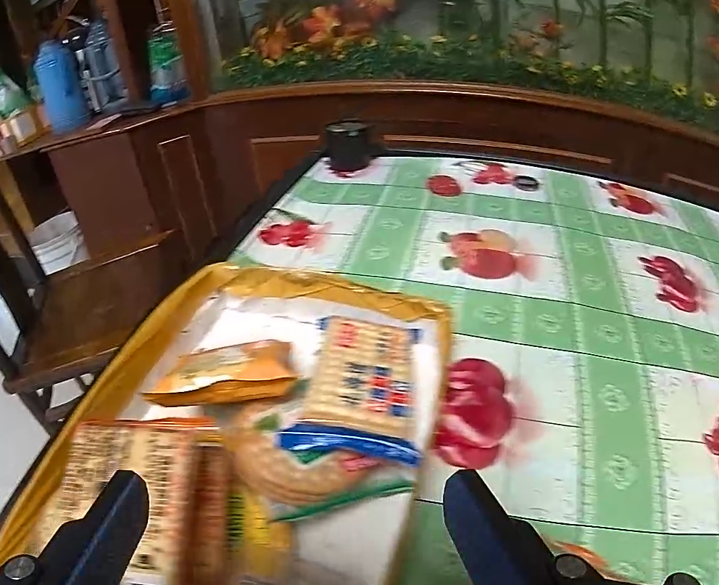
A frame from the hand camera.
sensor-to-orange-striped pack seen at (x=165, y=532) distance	13.6cm.
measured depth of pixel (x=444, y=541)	19.8cm.
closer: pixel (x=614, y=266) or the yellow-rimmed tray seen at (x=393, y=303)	The yellow-rimmed tray seen at (x=393, y=303).
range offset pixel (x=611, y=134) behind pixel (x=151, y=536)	93.2cm.
